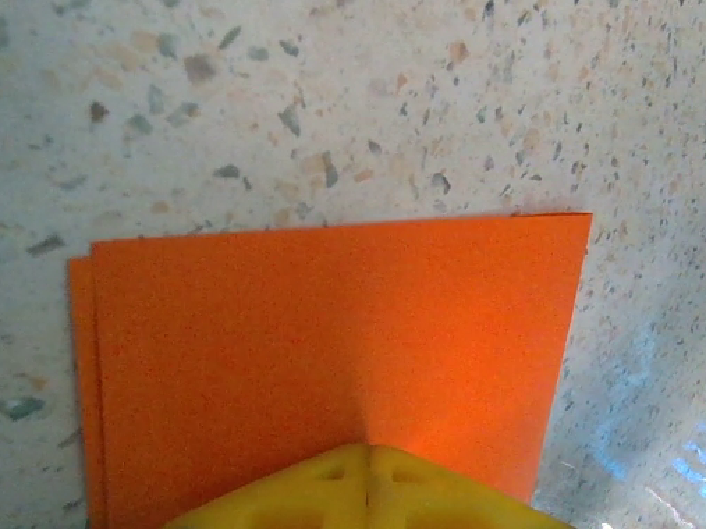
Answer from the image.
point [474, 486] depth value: 7.4 cm
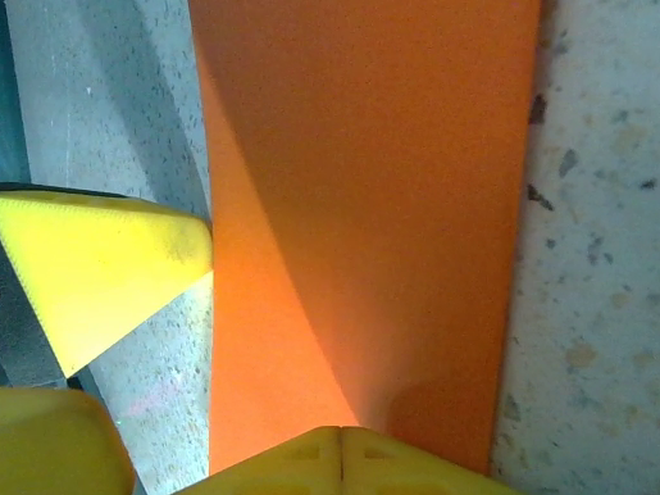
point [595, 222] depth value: 5.5 cm
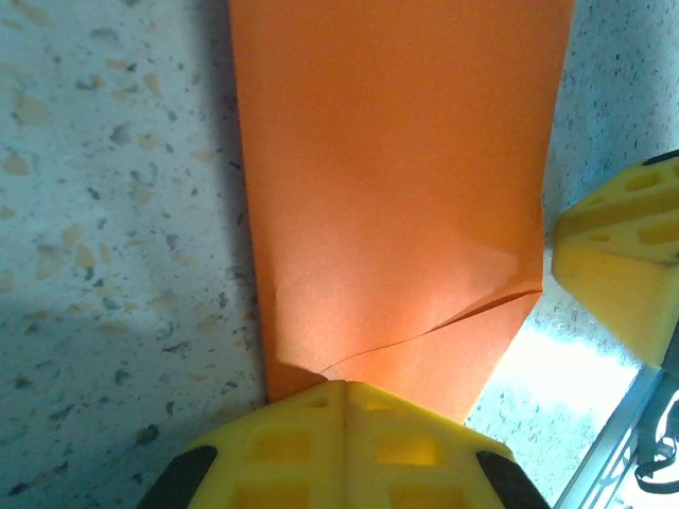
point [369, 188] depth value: 8.7 cm
